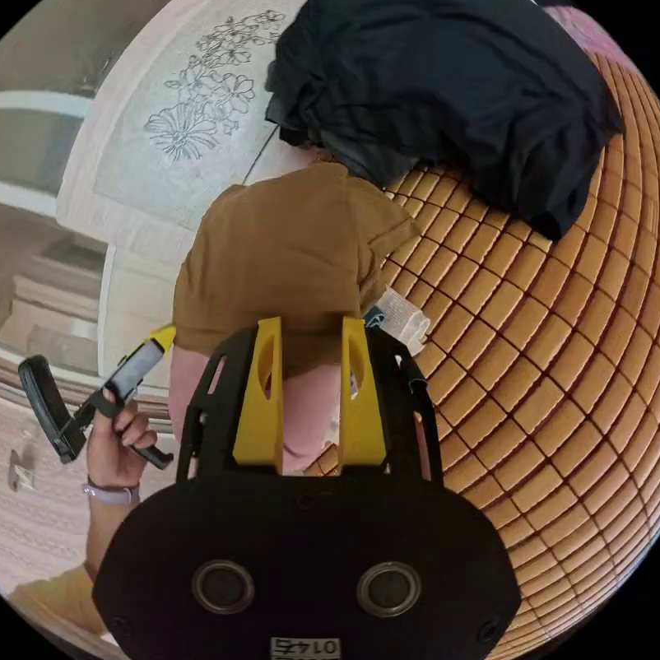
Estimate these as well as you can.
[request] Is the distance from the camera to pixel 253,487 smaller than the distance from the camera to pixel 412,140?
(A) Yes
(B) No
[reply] (A)
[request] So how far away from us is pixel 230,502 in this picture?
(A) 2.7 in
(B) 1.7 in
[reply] (B)
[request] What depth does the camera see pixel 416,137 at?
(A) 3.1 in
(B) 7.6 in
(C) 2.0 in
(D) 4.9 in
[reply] (B)
